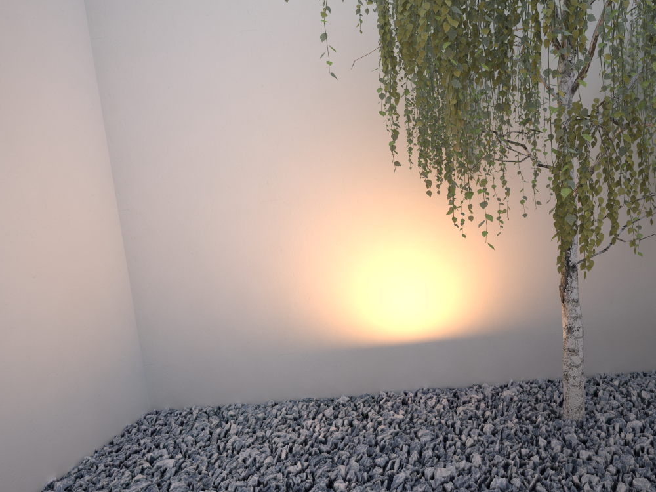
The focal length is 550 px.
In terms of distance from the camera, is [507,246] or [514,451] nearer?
[514,451]

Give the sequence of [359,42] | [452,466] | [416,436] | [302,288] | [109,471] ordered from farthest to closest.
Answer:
[302,288] → [359,42] → [109,471] → [416,436] → [452,466]

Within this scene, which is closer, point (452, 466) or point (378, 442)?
point (452, 466)

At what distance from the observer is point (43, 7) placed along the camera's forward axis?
3.07 meters

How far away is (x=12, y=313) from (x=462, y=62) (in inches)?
83.2

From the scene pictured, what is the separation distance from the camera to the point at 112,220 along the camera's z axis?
339cm

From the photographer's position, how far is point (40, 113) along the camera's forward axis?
9.76 ft

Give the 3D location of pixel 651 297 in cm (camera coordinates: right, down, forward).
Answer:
(182, 28, 282)

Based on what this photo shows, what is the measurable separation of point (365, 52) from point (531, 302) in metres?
1.65

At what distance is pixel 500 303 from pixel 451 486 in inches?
49.0

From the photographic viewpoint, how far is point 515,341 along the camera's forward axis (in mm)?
3024

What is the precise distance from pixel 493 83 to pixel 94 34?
2.47m

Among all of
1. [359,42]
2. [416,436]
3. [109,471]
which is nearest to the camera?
[416,436]

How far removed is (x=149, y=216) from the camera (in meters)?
3.41

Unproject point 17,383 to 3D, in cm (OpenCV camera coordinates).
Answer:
(-122, 58, 268)

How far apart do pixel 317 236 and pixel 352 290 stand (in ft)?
1.18

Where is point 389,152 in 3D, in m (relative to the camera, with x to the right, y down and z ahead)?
(0.32, -0.51, 3.08)

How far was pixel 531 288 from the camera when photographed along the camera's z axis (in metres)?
2.97

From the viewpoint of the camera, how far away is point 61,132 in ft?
10.1

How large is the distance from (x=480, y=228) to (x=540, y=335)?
2.37 feet

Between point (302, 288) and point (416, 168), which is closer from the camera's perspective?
point (416, 168)

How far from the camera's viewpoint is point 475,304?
3057mm

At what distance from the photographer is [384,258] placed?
124 inches
